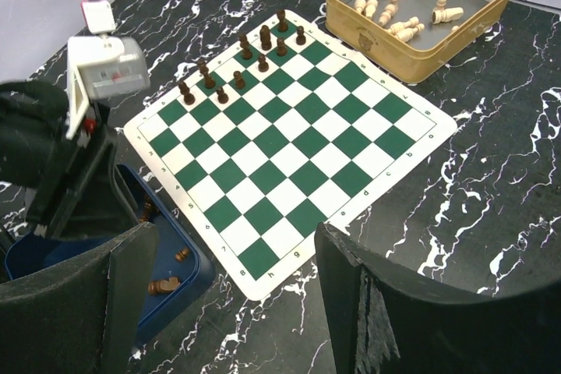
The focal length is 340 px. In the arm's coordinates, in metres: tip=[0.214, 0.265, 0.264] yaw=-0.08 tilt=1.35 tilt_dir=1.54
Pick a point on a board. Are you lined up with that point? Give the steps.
Board: pixel (287, 149)
Spot straight below the gripper: (292, 307)
Offset right in the image ≈ 0.008 m
Offset up in the image ≈ 0.198 m
Image right, in the arm's axes = (cos(yaw), sin(yaw)) = (cos(-0.08), sin(-0.08)) = (0.997, -0.080)
Image up, in the arm's axes = (-sin(yaw), cos(yaw)) = (0.080, 0.997)
Move = offset right × image right + offset up × image up = 0.008 × (0.997, -0.080) + 0.198 × (0.080, 0.997) = (0.024, 0.197) m
Target = tip + move = (0.214, 0.265) + (0.024, 0.197) = (0.238, 0.462) m
Length of the move = √(0.024² + 0.197²) = 0.198 m
Lined up (within 0.02 m)? 0.198 ≥ 0.02, so no
